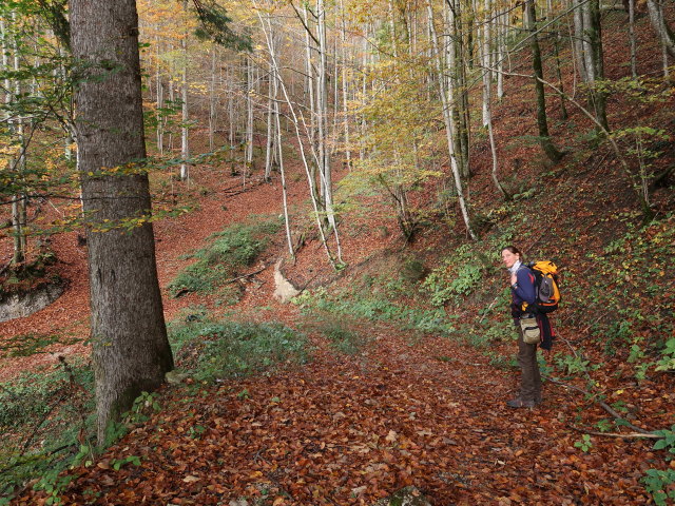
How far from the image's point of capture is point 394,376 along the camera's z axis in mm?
6168

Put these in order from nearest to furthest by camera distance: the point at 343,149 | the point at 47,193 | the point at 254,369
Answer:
the point at 47,193 → the point at 254,369 → the point at 343,149

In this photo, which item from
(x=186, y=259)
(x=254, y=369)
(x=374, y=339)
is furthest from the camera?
(x=186, y=259)

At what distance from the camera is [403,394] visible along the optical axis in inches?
213

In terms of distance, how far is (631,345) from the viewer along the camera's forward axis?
5.57 m

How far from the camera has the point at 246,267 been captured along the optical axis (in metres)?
17.0

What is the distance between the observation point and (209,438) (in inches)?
158

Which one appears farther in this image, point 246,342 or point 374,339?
point 374,339

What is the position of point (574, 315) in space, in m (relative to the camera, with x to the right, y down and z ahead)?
(4.45, 1.18, 6.83)

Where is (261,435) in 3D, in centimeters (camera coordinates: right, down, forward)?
(-87, 208, 412)

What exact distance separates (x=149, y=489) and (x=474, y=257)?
9169mm

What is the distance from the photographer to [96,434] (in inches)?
187

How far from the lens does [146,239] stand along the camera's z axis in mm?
4711

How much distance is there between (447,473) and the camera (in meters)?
3.57

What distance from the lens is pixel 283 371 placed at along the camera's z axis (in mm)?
6039

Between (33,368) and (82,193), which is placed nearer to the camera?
(82,193)

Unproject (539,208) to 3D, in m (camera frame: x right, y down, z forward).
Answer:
(5.45, -1.21, 9.82)

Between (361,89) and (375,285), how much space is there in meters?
19.3

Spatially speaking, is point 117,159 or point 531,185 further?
point 531,185

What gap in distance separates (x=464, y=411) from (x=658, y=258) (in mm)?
4537

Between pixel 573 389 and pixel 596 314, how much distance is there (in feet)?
6.47

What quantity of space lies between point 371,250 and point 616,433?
10471 millimetres

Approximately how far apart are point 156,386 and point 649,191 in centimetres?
976
